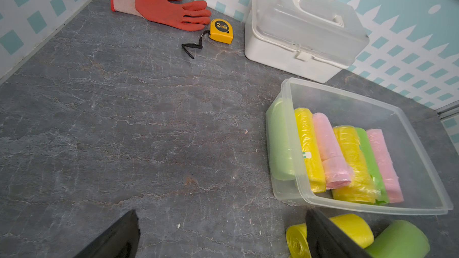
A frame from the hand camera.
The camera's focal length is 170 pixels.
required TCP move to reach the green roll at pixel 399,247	Right by 30.0 cm, down by 21.1 cm and forward by 10.4 cm
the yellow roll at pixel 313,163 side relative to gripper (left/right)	Right
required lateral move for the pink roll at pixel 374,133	Right
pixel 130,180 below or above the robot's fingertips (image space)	Above
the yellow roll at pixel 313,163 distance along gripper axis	17.1 cm
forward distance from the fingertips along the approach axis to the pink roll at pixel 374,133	26.7 cm
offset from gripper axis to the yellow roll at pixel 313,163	Right by 16.0 cm and down by 9.9 cm
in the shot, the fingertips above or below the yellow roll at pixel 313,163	Below
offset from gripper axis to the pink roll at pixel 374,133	Right by 34.3 cm and down by 9.8 cm
